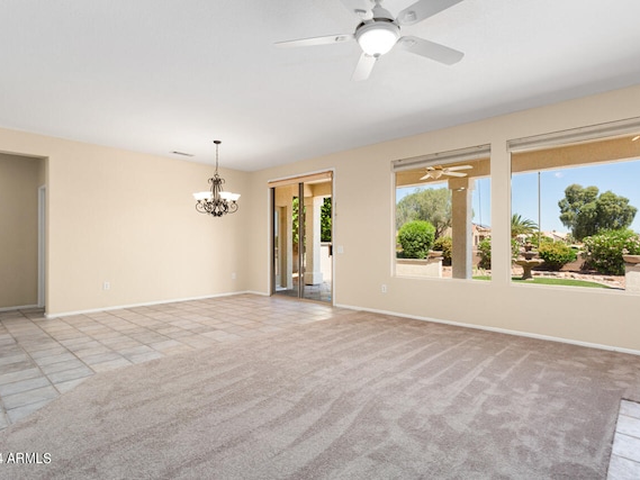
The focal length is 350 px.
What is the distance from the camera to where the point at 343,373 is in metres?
2.87

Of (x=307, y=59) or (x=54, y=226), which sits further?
(x=54, y=226)

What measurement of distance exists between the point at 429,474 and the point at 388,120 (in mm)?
3845

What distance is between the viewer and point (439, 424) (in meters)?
2.07

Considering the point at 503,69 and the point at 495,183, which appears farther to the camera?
the point at 495,183

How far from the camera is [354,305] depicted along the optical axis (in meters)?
5.68

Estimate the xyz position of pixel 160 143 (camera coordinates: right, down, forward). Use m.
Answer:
(-2.47, -1.50, 5.44)

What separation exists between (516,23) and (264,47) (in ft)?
6.10

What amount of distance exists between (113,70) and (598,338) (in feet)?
17.6

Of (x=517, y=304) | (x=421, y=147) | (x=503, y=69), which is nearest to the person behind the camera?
(x=503, y=69)

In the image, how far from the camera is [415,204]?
512cm

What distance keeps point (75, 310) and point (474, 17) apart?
6211mm

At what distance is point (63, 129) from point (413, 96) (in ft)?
15.2

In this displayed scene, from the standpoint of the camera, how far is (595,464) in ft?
5.48

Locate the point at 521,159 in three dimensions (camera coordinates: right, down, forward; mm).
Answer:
(2456, -986, 4126)

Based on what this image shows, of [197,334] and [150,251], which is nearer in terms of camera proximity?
[197,334]

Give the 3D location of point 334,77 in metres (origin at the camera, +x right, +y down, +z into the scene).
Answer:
(0.14, -1.53, 3.23)

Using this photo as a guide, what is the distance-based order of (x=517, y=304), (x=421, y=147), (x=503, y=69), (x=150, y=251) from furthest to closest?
(x=150, y=251) → (x=421, y=147) → (x=517, y=304) → (x=503, y=69)

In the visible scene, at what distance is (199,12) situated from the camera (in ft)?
7.66

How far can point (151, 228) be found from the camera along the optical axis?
6196 millimetres

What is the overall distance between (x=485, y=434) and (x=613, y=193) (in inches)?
127

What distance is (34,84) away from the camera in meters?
3.43

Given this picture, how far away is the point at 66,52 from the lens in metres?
2.83
